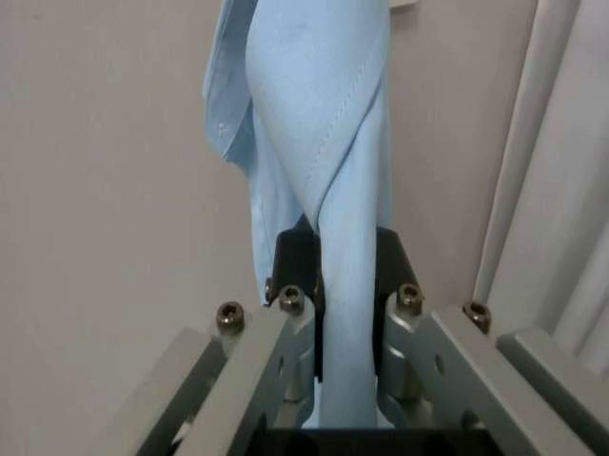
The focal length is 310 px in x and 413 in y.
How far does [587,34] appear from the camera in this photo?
0.383 meters

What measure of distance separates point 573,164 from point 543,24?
5.86 inches

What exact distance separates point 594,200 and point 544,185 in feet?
0.194

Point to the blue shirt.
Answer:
(333, 153)

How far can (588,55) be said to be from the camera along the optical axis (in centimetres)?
38.6

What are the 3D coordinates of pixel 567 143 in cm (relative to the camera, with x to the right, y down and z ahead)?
(36.6, -8.5, 42.2)

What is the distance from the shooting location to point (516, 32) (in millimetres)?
449

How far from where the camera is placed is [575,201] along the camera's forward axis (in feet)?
1.413

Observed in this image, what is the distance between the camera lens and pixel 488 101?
19.00 inches

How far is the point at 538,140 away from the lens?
17.74 inches

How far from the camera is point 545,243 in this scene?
0.479m

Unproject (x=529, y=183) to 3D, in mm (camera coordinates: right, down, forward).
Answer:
(353, -49, 476)

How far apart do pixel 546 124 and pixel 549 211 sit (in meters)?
0.098

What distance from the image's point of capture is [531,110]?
45.3cm
